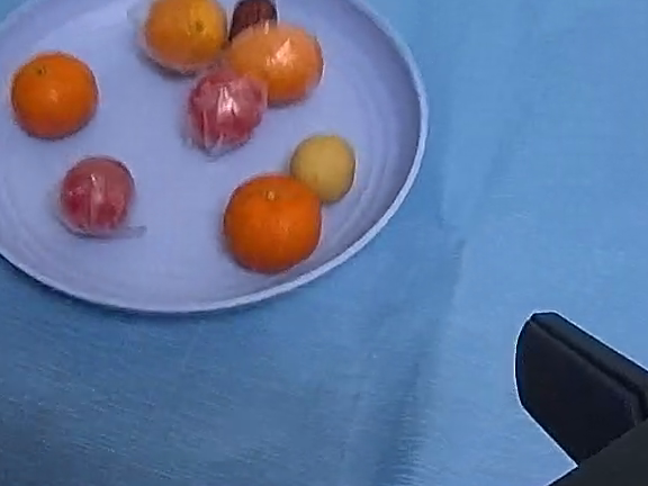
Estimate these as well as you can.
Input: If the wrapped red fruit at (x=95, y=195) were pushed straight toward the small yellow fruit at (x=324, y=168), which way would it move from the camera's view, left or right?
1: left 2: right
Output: 2: right
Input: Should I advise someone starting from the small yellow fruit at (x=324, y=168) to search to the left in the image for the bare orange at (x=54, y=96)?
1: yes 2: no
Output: 1: yes
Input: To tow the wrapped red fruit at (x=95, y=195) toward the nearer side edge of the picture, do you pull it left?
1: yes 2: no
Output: 1: yes
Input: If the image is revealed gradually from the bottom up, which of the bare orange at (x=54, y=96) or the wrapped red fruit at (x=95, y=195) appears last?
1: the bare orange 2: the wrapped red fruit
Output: 1: the bare orange
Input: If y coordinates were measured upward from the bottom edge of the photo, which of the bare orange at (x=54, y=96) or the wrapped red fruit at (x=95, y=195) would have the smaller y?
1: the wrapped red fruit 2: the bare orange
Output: 1: the wrapped red fruit
